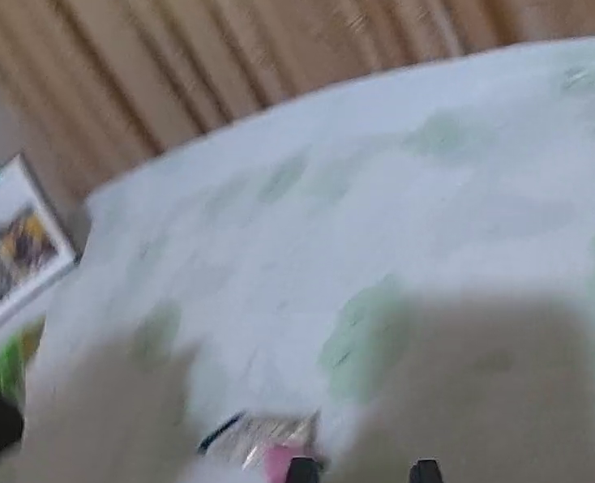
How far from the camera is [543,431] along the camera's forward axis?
5.55 inches

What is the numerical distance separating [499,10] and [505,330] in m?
0.75

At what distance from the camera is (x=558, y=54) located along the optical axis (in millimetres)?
337

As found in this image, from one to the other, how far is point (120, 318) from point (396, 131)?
251 millimetres

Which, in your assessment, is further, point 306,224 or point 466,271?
point 306,224

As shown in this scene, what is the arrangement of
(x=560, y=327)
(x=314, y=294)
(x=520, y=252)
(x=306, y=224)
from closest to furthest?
(x=560, y=327) → (x=520, y=252) → (x=314, y=294) → (x=306, y=224)

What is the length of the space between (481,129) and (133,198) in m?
0.38

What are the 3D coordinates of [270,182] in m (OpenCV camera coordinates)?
(-0.023, -0.048, 0.408)

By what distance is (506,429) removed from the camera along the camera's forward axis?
5.86 inches

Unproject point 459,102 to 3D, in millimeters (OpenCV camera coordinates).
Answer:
(121, -113, 367)

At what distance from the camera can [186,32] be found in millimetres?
881

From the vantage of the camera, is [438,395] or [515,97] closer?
[438,395]

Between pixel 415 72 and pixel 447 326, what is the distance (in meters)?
0.26

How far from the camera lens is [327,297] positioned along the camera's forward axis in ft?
0.83

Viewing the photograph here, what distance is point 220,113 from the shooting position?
0.99 m

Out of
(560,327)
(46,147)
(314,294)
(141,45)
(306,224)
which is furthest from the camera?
(46,147)

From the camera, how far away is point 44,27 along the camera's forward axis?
944 millimetres

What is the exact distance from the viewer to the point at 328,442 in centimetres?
18.1

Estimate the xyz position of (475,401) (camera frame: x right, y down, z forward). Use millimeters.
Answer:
(64, 56, 164)

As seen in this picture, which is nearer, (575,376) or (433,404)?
(575,376)

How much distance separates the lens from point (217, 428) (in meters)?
0.22

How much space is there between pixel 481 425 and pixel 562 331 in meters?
0.05

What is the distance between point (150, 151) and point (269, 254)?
0.88 m
